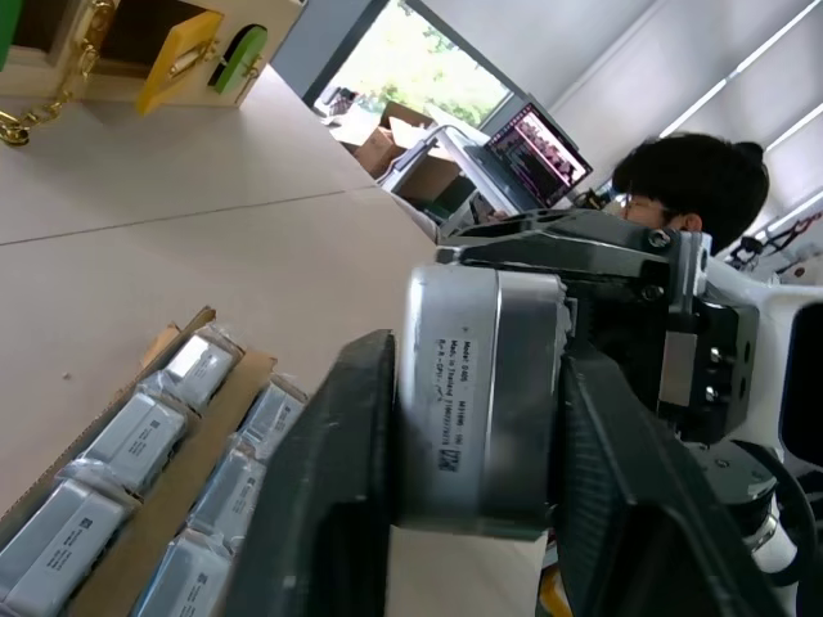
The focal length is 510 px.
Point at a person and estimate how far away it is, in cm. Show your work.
Position in the image: (695, 181)
Edges: (626, 156), (759, 211)
Size in pixels = sqrt((759 - 626)^2 + (211 - 156)^2) = 144 px
True size ≈ 23.9 cm
Distance = focal length * true size / size in pixels = 510 * 23.9 / 144 = 84.6 cm
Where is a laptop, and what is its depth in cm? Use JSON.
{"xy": [540, 149], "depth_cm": 145.7}
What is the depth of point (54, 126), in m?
0.33
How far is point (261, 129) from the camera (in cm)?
54.6
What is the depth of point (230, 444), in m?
0.22
